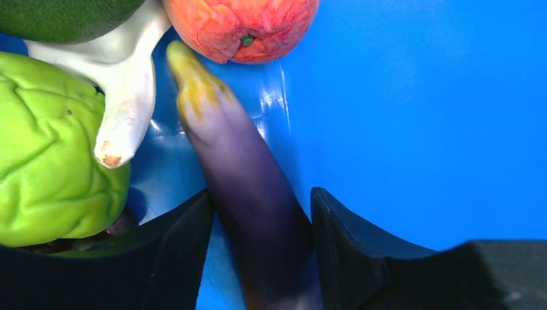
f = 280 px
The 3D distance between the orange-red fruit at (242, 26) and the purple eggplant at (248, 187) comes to 0.063 m.
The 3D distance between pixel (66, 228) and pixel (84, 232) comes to 0.010 m.
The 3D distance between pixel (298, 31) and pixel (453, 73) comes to 0.128 m.
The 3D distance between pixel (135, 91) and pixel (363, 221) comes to 0.099 m.
